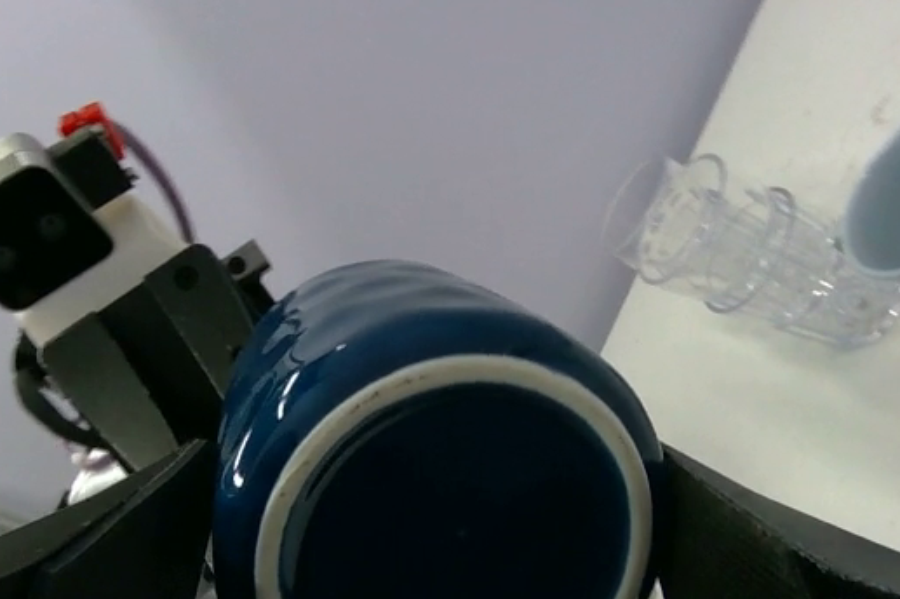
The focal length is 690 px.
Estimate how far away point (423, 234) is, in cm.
82.0
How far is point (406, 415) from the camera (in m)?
0.103
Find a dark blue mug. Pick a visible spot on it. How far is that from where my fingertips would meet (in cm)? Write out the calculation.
Where the fingertips would meet: at (426, 434), depth ~ 14.9 cm
Dark blue mug: at (432, 505), depth ~ 10.7 cm
Ahead = object depth - fingertip depth = 10.7 - 14.9 = -4.2 cm
Right of the fingertips ~ 0.1 cm
Down from the fingertips ~ 0.6 cm
Distance = sqrt(ahead**2 + right**2 + down**2) = sqrt((-4.2)**2 + 0.1**2 + 0.6**2) = 4.2 cm
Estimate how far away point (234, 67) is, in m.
0.763
